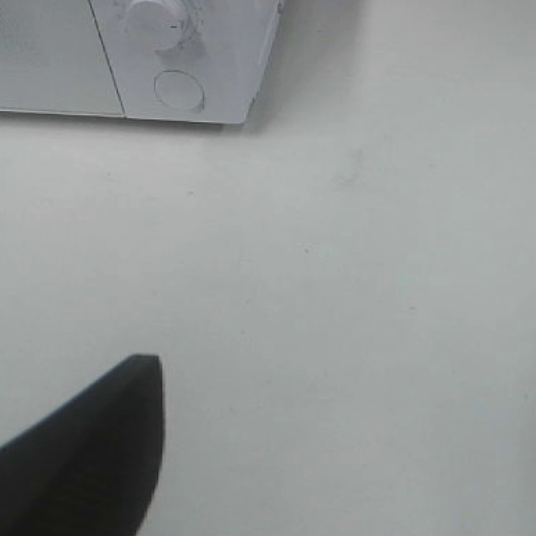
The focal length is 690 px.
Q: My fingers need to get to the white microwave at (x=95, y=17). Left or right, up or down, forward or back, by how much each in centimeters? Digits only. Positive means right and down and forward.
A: (-17.0, -3.6, 38.6)
